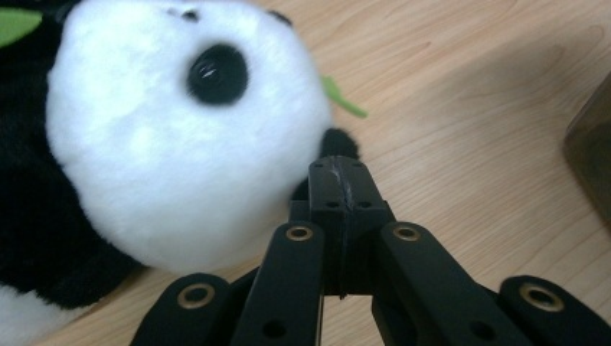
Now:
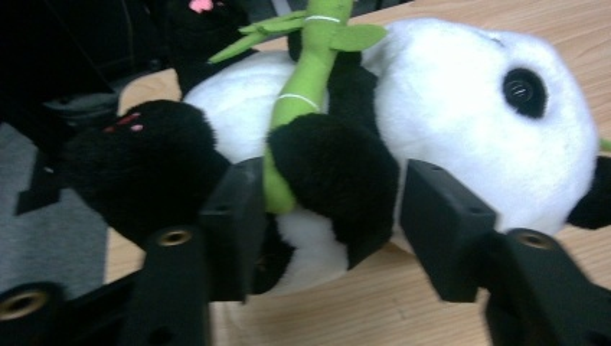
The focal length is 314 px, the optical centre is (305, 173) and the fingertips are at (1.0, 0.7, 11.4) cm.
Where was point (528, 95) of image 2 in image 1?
[219, 77]
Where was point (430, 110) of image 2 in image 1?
[80, 116]
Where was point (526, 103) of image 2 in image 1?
[218, 86]
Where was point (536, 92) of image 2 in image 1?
[233, 71]
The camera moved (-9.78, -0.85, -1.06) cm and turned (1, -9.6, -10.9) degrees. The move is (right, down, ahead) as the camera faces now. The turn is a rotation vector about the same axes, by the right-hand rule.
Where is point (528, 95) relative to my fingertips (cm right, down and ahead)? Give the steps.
Same point in image 1: (219, 77)
Lens distortion: small
Corrected for the turn = (219, 77) rotated by (-1, 9.6, 10.9) degrees = (292, 76)
Shift in x = 292 − 528 = -236 px
Pixels from centre = 292 − 305 = -13 px
Depth = (focal length × move right − pixels from centre × move ahead) / shift = (314 × (-9.78) − (-13) × (-1.06)) / (-236) = (-3070.92 − 13.78) / (-236) = -3084.7 / (-236) = 13.1 cm
Right of the camera = (x − centre x) × depth / focal length = (528 − 305) × 13.1 / 314 = 9.3 cm
Down from the camera = (y − centre y) × depth / focal length = (95 − 173) × 13.1 / 314 = -3.3 cm
From the fingertips = (right, down, depth) − fingertips = (9.3, -3.3, 13.1) − (1.0, 0.7, 11.4) = (8.3, -4.0, 1.7) cm
Between the fingers? no
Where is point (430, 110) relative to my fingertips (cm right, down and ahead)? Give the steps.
Same point in image 1: (80, 116)
Lens distortion: small
Corrected for the turn = (80, 116) rotated by (-1, 9.6, 10.9) degrees = (164, 94)
Shift in x = 164 − 430 = -266 px
Pixels from centre = 164 − 305 = -141 px
Depth = (focal length × move right − pixels from centre × move ahead) / shift = (314 × (-9.78) − (-141) × (-1.06)) / (-266) = (-3070.92 − 149.46) / (-266) = -3220.38 / (-266) = 12.1 cm
Right of the camera = (x − centre x) × depth / focal length = (430 − 305) × 12.1 / 314 = 4.8 cm
Down from the camera = (y − centre y) × depth / focal length = (110 − 173) × 12.1 / 314 = -2.4 cm
From the fingertips = (right, down, depth) − fingertips = (4.8, -2.4, 12.1) − (1.0, 0.7, 11.4) = (3.8, -3.1, 0.7) cm
Between the fingers? no
